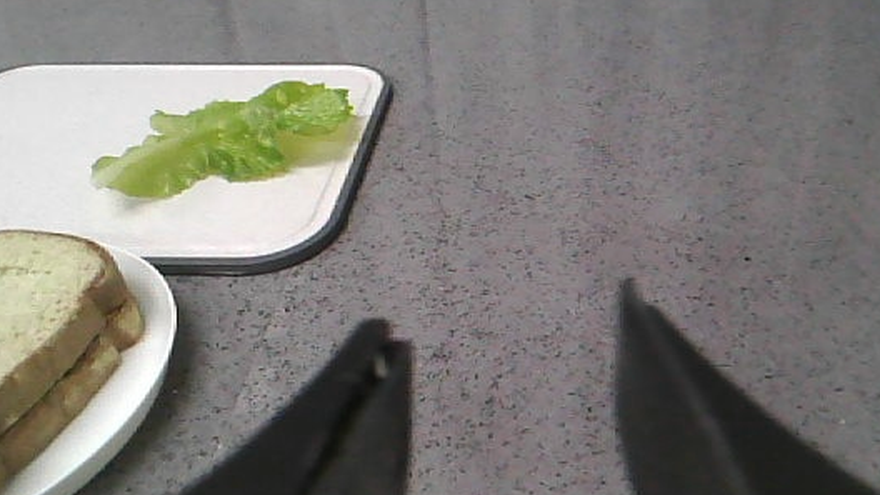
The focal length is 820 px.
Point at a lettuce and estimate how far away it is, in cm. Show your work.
Pixel: (224, 139)
Endpoints: (93, 174), (354, 111)
Size in pixels = √((354 - 93)² + (174 - 111)²) = 268 px
Physical size ≈ 15.3 cm
Distance from the camera = focal length × physical size / size in pixels = 820 × 15.3 / 268 = 46.8 cm
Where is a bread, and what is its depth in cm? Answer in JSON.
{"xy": [24, 300], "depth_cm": 35.2}
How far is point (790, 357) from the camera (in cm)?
36.7
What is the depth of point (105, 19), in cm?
74.6
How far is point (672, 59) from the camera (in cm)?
64.3
